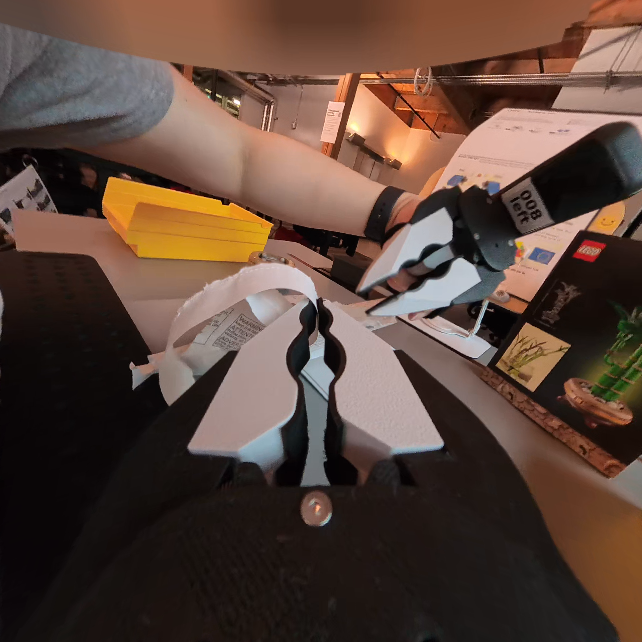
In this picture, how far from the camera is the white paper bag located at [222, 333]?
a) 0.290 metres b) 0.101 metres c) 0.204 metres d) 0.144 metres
d)
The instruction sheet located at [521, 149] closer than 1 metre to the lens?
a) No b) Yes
b)
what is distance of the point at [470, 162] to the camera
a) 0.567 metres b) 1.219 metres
a)
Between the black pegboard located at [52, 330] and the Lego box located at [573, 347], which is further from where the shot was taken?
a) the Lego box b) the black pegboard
a)
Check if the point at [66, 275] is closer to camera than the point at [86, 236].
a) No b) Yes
b)
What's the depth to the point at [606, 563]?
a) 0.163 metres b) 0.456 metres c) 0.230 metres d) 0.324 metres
c)
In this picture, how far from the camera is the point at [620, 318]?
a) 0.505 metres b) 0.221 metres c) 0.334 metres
c)
